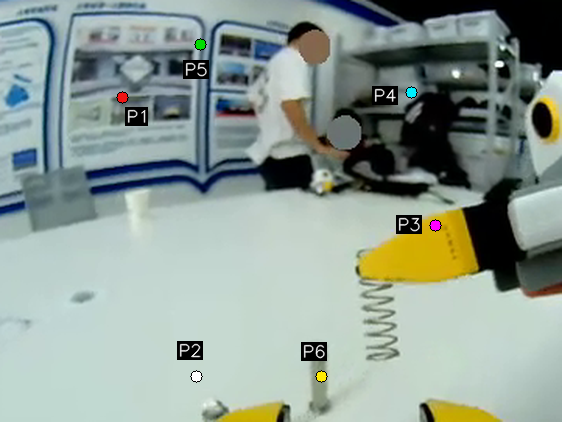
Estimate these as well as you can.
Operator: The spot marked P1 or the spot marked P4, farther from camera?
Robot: The spot marked P4.
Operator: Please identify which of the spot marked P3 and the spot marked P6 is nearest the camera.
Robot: The spot marked P3.
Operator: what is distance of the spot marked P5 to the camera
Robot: About 208.4 centimetres.
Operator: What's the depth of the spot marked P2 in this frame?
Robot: About 25.8 centimetres.
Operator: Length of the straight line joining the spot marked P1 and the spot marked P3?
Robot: About 220.4 centimetres.
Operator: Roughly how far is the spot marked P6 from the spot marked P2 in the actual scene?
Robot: About 12.0 centimetres.
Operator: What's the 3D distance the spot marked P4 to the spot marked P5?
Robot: About 167.7 centimetres.
